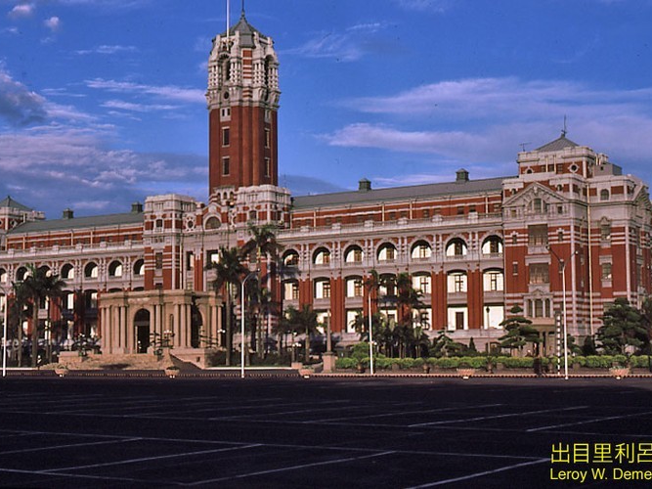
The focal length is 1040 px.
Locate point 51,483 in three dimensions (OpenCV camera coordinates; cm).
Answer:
(-519, 452, 1971)

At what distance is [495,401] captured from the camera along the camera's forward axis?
44.5 metres

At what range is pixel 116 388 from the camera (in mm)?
64192

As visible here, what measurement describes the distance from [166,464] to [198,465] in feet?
2.52

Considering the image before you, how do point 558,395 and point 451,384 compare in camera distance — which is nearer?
point 558,395

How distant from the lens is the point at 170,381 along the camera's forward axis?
7844cm

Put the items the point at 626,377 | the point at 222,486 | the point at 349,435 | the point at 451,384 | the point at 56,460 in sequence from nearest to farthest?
the point at 222,486, the point at 56,460, the point at 349,435, the point at 451,384, the point at 626,377

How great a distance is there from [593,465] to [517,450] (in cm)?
338

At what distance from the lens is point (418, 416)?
35827mm

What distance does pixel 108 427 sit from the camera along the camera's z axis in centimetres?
3222

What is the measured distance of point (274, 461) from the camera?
906 inches

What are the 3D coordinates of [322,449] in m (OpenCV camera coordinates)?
(-0.09, 4.98, 25.33)

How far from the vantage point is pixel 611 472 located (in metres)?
20.2

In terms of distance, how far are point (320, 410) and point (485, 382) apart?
29.3 metres

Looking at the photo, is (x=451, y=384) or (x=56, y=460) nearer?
(x=56, y=460)

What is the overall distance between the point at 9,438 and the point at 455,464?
13.1m

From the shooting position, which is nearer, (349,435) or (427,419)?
(349,435)

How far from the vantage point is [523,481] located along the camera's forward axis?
19.5m

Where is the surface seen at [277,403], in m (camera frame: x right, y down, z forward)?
(-2.12, 6.90, 45.26)

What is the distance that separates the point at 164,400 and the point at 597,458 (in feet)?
96.7

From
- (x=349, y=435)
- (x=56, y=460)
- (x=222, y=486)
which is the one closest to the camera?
(x=222, y=486)

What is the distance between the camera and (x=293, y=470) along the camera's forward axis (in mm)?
21363

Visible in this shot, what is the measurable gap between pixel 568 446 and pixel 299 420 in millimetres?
11886
